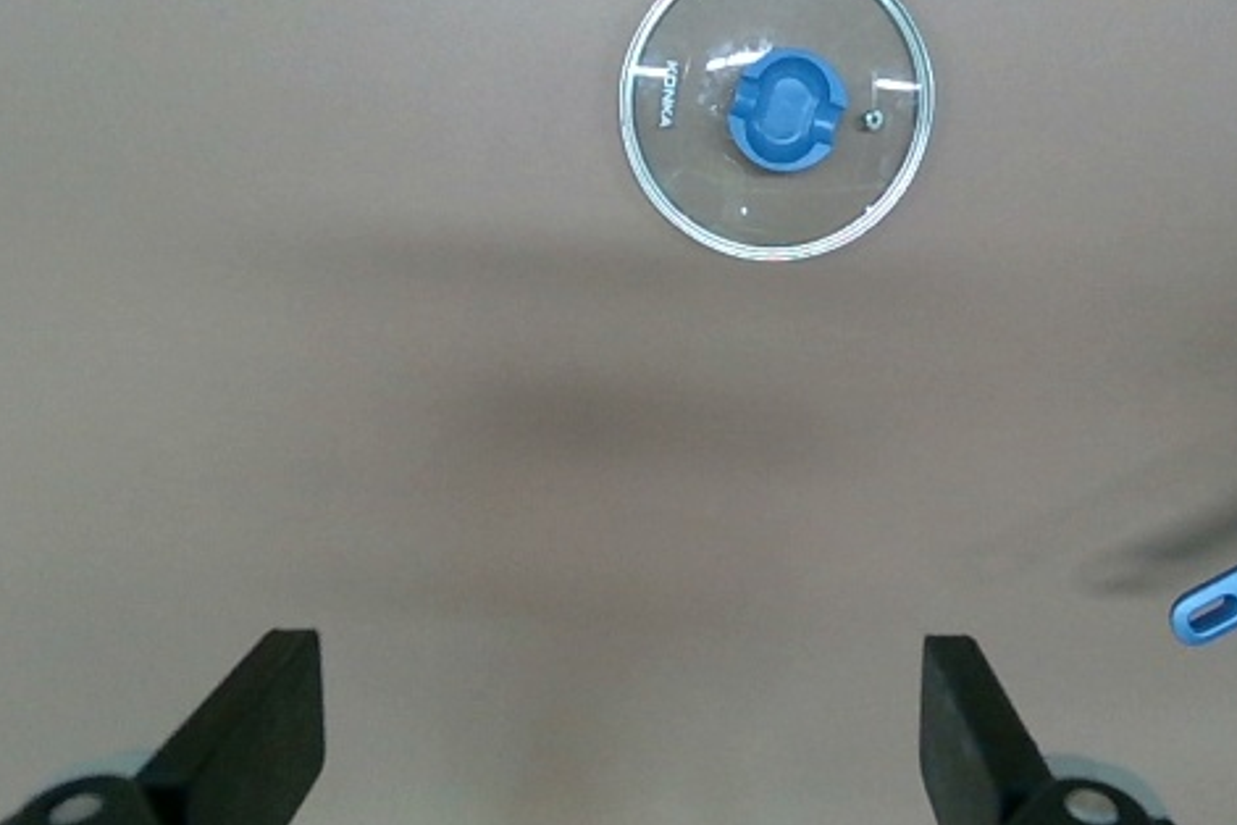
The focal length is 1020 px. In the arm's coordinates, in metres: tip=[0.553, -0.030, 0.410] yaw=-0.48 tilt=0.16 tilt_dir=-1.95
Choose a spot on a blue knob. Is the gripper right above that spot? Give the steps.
Blue knob: pixel (791, 93)
Spot straight below the gripper: (659, 198)
Gap right in the picture: about 0.068 m
Gap up in the picture: about 0.060 m
Picture right, in the arm's axes = (cos(yaw), sin(yaw)) = (cos(-0.48), sin(-0.48)) = (0.887, -0.462)
Picture up, in the arm's axes = (-sin(yaw), cos(yaw)) = (0.462, 0.887)
Move = gap right * picture right + gap up * picture up = 0.068 * (0.887, -0.462) + 0.060 * (0.462, 0.887) = (0.088, 0.022) m
Target = tip + move = (0.553, -0.030) + (0.088, 0.022) = (0.641, -0.008) m
Distance to move = sqrt(0.088^2 + 0.022^2) = 0.091 m
Lined up (within 0.02 m)? 0.091 >= 0.02, so no
